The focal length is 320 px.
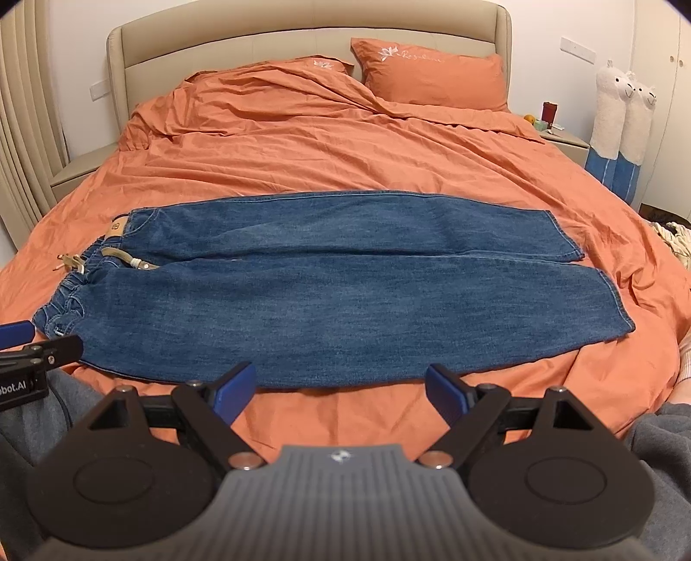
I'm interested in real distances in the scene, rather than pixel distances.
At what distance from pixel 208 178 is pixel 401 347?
1.951 ft

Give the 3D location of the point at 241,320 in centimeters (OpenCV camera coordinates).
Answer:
(-12.8, 3.9, 38.4)

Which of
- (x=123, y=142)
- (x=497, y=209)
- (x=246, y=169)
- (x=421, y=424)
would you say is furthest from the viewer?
(x=123, y=142)

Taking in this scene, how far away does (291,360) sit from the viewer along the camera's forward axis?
0.341 metres

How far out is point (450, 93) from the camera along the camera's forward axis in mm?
1036

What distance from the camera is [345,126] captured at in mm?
890

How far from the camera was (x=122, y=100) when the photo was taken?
1.062 m

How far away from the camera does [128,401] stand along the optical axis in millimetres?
71

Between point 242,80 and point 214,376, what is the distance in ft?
3.492

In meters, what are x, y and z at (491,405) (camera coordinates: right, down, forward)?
(0.040, 0.032, 0.077)

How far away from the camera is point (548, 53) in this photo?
3.674 feet

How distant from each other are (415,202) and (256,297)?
1.152 feet

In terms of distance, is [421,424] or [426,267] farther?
[426,267]

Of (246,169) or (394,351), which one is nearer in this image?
(394,351)

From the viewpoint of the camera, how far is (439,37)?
108.2 cm

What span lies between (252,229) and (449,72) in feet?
3.567

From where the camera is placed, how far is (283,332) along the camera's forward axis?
14.73 inches
